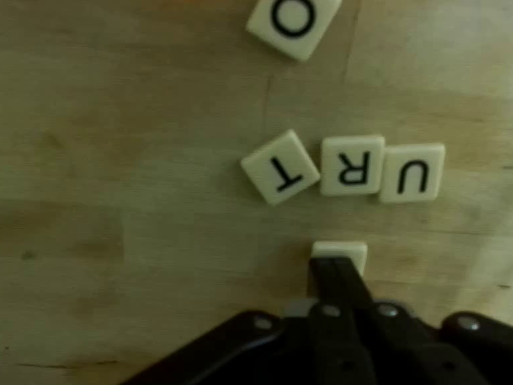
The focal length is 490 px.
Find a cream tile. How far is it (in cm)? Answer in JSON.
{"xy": [347, 248], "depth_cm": 17.0}
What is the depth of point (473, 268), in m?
0.178
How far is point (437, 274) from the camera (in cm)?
17.9
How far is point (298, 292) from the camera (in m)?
0.182
